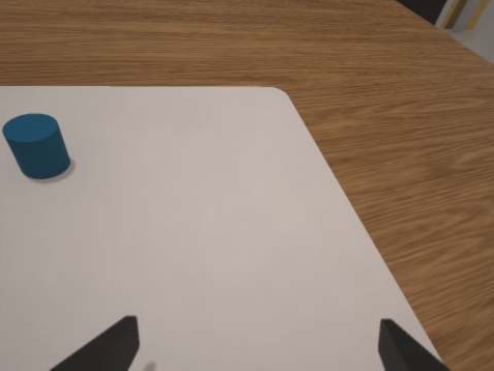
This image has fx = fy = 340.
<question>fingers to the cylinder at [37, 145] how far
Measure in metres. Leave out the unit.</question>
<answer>0.132</answer>
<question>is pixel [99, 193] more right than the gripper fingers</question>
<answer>No.</answer>
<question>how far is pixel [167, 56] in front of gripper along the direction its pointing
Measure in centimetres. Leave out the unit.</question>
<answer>20.4</answer>
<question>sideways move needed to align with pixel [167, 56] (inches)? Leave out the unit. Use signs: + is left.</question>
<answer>3.4</answer>
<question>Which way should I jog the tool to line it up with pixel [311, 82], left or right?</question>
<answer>right</answer>
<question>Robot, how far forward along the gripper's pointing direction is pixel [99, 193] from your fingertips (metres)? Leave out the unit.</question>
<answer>0.072</answer>
